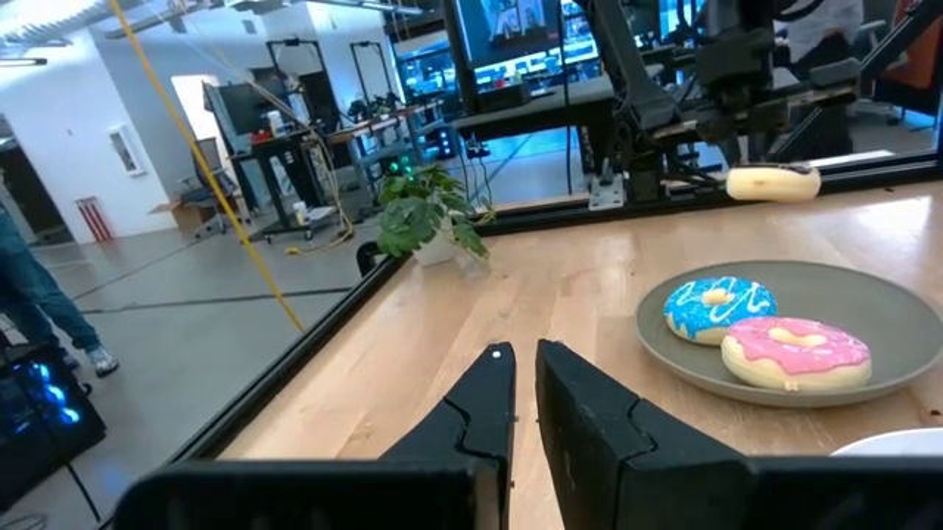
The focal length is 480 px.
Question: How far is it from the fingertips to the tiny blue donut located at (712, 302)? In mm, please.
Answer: The gap is 331 millimetres.

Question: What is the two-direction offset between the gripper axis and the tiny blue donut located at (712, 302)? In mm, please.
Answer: Go 181 millimetres right and 101 millimetres down.

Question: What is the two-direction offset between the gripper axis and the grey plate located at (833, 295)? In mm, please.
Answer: The gripper should go 286 millimetres right and 98 millimetres down.

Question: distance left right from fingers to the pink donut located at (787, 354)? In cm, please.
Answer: Something like 18.7 centimetres right.

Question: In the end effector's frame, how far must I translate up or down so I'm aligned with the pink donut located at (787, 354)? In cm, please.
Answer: For the arm to point straight at the pink donut located at (787, 354), its up/down shift in the tool frame is 9.7 centimetres down.

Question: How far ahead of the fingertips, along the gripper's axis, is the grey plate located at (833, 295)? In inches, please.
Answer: 10.5 inches from the fingertips.

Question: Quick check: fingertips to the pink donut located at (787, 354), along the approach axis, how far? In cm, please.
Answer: 16.8 centimetres or so.

